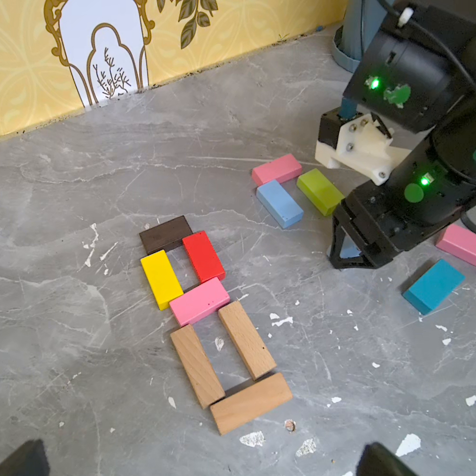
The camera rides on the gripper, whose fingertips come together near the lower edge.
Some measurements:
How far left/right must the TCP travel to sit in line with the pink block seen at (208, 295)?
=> 0.013m to the right.
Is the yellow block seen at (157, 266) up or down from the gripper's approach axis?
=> Down.
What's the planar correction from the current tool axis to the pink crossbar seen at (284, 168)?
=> 0.117m to the right, then 0.016m up.
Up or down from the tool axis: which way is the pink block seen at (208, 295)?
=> Down.
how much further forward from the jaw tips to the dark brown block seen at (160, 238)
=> 0.299m.
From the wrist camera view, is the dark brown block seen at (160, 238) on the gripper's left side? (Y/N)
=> Y.
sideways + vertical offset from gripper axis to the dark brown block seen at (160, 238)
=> 0.043m to the left, then 0.046m down.
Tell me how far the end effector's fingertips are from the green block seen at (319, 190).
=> 0.377m.
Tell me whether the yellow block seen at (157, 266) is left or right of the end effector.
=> Left.
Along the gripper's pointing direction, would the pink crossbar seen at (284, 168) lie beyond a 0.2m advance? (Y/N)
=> Y.
